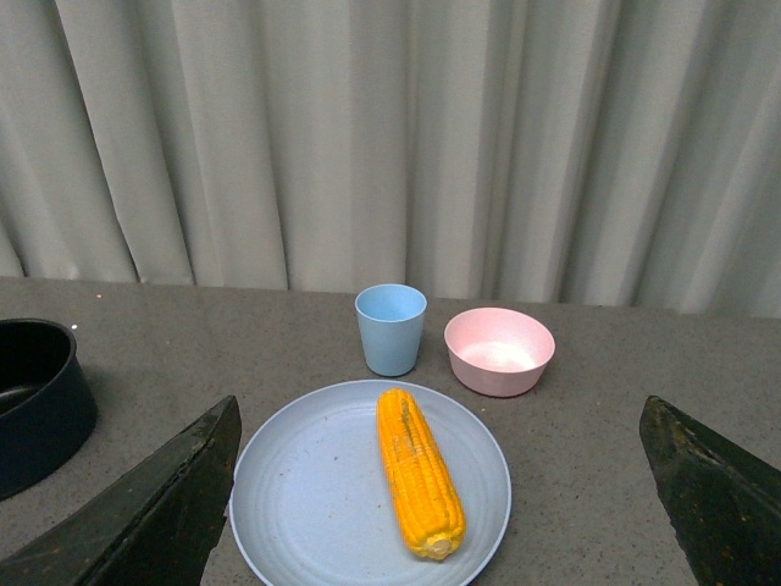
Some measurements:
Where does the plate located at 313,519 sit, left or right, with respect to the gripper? left
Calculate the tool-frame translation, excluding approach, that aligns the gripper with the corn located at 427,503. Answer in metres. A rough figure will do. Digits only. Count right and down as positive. [0.02, 0.23]
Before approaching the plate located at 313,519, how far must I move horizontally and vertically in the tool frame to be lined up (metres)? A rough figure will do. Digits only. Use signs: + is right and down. [-0.07, 0.28]
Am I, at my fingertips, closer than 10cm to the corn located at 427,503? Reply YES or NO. NO
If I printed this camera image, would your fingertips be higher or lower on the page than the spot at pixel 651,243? lower
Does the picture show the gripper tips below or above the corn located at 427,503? above
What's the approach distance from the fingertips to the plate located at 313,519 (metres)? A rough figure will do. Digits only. 0.17
